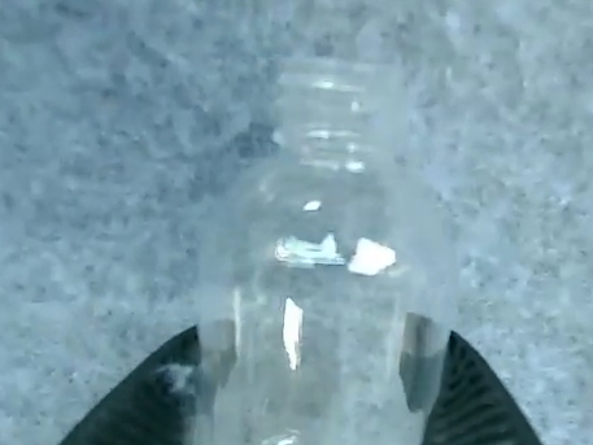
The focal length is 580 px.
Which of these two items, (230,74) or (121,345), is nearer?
(230,74)

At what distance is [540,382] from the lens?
0.140 meters

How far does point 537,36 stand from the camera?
11.4 centimetres

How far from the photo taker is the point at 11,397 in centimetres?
14.4

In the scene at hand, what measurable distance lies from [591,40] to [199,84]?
78 mm

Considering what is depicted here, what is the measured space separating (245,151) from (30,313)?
2.48 inches

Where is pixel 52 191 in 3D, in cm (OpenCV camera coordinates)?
(-5.2, -0.7, 12.6)

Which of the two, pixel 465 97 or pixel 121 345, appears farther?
pixel 121 345

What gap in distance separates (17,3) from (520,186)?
107mm

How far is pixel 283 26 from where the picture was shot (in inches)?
4.49

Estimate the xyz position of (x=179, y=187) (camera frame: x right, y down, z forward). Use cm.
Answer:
(-2.5, -0.7, 12.5)

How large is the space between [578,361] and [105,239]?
0.113m

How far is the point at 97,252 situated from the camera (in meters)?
0.131

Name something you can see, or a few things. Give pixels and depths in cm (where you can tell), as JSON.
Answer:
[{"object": "grey carpet", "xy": [44, 110], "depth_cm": 12.0}, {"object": "topless bottle", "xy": [321, 265]}]

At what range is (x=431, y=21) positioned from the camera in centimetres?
11.3

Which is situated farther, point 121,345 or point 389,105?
point 121,345

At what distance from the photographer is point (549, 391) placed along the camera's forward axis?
5.53 inches

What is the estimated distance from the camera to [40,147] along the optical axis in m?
0.123
